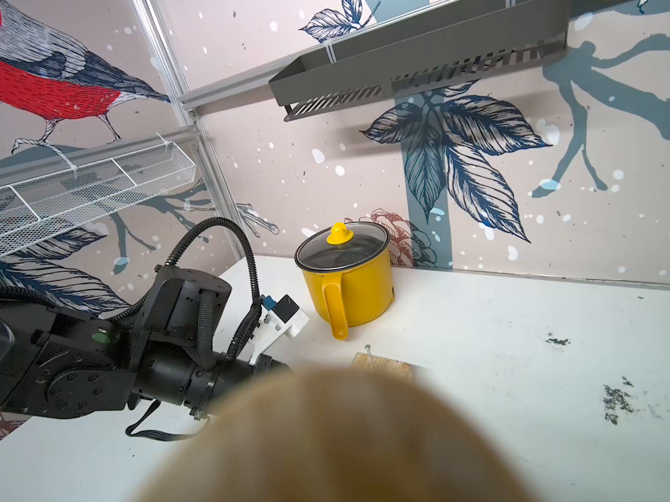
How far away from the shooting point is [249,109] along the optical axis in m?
0.732

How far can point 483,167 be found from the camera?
53.2cm

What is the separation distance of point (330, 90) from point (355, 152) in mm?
217

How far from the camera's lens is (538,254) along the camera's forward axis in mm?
542

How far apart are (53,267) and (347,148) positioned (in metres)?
0.636

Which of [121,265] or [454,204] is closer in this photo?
[454,204]

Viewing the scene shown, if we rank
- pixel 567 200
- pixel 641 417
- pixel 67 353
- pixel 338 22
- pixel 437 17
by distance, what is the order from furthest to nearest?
pixel 338 22, pixel 567 200, pixel 437 17, pixel 641 417, pixel 67 353

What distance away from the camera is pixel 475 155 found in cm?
53.0

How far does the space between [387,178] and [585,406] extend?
471 mm

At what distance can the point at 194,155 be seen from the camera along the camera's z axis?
82.7 centimetres

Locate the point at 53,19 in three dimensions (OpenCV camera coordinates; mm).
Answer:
(-542, -418, 605)

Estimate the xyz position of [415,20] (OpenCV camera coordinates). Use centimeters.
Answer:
(11.9, -31.6, 43.4)

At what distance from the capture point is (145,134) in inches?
29.45

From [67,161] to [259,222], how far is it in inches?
16.85

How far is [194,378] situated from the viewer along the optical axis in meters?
0.315

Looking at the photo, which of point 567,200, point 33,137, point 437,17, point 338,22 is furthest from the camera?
point 33,137

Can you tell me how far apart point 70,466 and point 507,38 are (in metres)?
0.758

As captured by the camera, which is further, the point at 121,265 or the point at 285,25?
the point at 121,265

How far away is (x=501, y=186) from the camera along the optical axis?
0.529 metres

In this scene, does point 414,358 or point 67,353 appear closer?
point 67,353

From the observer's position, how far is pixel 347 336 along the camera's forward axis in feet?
1.552

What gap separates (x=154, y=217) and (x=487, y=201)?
2.524ft

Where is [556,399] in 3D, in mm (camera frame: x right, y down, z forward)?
(263, 164, 343)
